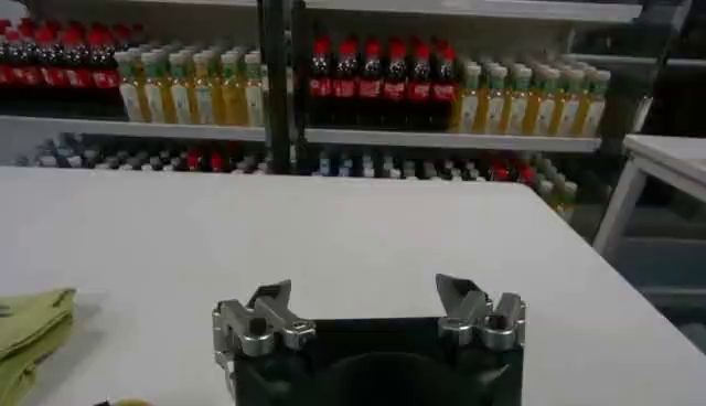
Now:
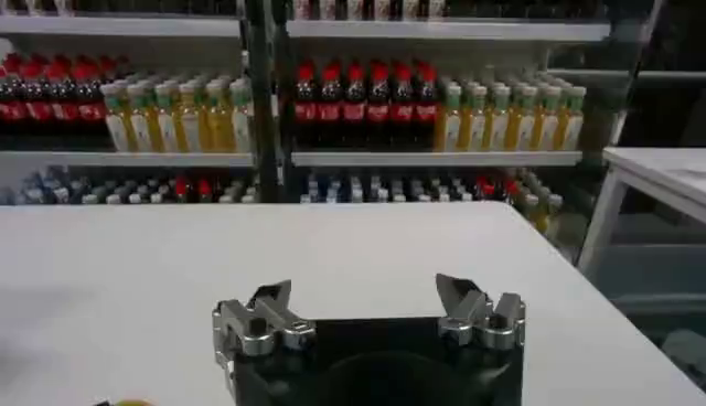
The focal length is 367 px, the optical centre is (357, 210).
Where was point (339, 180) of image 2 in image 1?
[351, 159]
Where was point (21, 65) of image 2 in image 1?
[36, 30]
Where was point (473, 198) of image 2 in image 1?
[487, 181]
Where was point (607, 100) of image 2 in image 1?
[632, 87]
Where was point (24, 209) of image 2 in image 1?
[41, 172]
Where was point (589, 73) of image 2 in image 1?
[614, 59]
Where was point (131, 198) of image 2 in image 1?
[143, 168]
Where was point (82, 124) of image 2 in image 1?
[95, 91]
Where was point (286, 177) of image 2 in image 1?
[298, 154]
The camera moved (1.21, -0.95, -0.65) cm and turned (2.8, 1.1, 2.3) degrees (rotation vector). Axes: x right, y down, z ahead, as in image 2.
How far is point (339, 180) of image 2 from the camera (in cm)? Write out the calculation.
In image 1: (351, 159)
Lens distortion: small
With the camera's turn undone = (351, 159) rotated by (-2.8, -1.1, -2.3) degrees = (342, 178)
Shift in x = 342 - 339 = 3 px, too small to triangulate
Estimated depth ≈ 131.3 cm
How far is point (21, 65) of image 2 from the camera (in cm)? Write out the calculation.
In image 1: (36, 30)
Lens distortion: small
With the camera's turn undone = (36, 30) rotated by (-2.8, -1.1, -2.3) degrees = (24, 62)
Shift in x = 24 - 21 = 3 px, too small to triangulate
Estimated depth ≈ 106.6 cm
